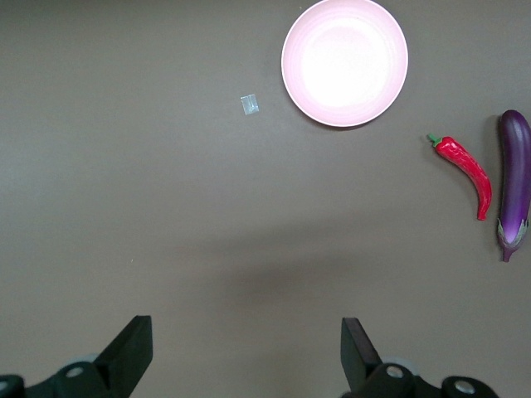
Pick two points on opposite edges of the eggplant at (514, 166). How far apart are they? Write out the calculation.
Real size ≈ 23.1 cm
Edge pixels: (513, 252), (516, 110)
Size in pixels = √((516 − 513)² + (252 − 110)²) = 142 px
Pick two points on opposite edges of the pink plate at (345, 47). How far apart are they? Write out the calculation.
Real size ≈ 19.8 cm
Edge pixels: (281, 63), (407, 63)
Size in pixels = 407 − 281 = 126 px
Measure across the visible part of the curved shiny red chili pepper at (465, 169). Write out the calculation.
Real size ≈ 14.1 cm
Edge pixels: (445, 137), (488, 207)
Size in pixels = √((488 − 445)² + (207 − 137)²) = 82 px
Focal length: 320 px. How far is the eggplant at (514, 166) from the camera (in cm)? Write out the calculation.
Distance from the camera = focal length × real size ÷ size in pixels = 320 × 23.1 ÷ 142 = 52.1 cm
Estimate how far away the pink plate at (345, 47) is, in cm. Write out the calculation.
Distance from the camera = focal length × real size ÷ size in pixels = 320 × 19.8 ÷ 126 = 50.3 cm
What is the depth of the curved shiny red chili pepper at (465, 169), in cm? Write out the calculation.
Distance from the camera = focal length × real size ÷ size in pixels = 320 × 14.1 ÷ 82 = 55.0 cm
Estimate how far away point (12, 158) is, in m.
0.567
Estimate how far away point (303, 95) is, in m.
0.523
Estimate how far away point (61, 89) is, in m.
0.548
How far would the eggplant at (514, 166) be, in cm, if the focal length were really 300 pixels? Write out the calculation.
Distance from the camera = focal length × real size ÷ size in pixels = 300 × 23.1 ÷ 142 = 48.8 cm
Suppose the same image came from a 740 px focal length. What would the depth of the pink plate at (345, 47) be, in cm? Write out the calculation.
Distance from the camera = focal length × real size ÷ size in pixels = 740 × 19.8 ÷ 126 = 116.3 cm
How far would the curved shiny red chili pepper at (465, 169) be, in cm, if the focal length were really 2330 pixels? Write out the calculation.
Distance from the camera = focal length × real size ÷ size in pixels = 2330 × 14.1 ÷ 82 = 400.6 cm
